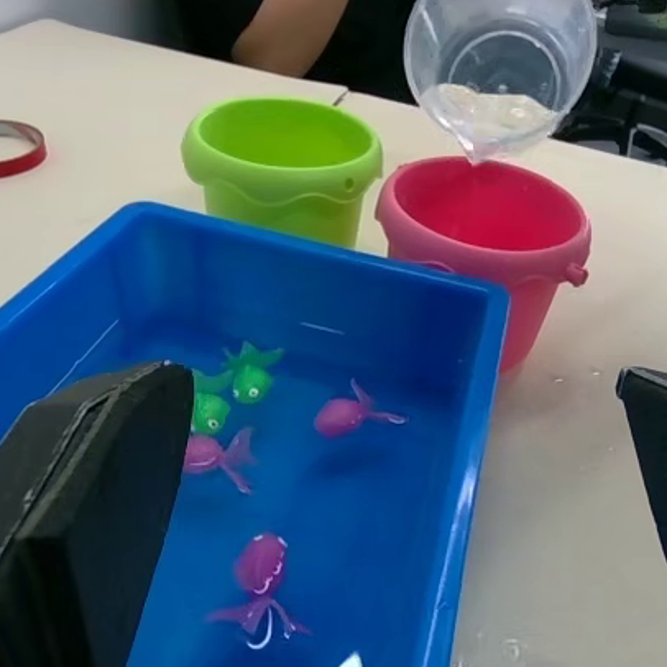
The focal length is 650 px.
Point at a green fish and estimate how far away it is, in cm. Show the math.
Location: (247, 370)
Edge pixels: (225, 369), (272, 378)
Size in the image = sqrt((272 - 225)**2 + (378 - 369)**2) = 48 px
Actual size ~ 2.5 cm
Distance = focal length * actual size / size in the image = 650 * 2.5 / 48 = 33.9 cm
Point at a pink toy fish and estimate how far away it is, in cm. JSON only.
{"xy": [340, 416], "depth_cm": 30.8}
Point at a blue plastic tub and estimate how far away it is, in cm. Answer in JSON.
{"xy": [370, 506], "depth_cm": 27.5}
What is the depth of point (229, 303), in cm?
33.5
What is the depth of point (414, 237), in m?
0.324
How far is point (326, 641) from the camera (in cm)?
22.9
